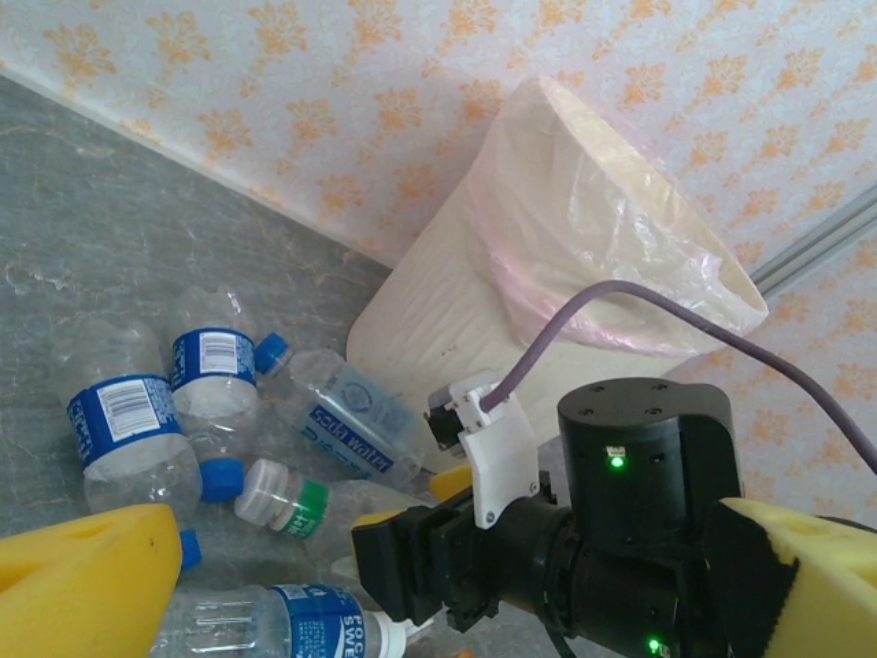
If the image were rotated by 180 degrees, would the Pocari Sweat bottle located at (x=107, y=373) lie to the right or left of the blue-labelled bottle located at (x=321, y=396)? right
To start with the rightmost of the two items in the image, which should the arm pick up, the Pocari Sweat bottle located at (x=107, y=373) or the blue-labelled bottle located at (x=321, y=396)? the blue-labelled bottle
